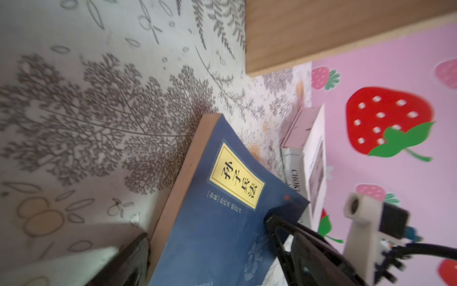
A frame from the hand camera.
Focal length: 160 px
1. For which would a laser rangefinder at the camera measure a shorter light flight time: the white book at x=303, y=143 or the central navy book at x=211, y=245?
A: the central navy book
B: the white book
A
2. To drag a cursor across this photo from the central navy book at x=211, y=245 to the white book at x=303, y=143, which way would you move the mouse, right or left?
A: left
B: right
B
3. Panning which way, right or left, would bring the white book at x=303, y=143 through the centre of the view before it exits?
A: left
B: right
B
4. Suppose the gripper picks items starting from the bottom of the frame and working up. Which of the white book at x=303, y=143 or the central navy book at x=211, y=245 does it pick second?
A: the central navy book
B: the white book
B
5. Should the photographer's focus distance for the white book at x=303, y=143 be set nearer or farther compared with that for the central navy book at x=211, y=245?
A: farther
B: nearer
A
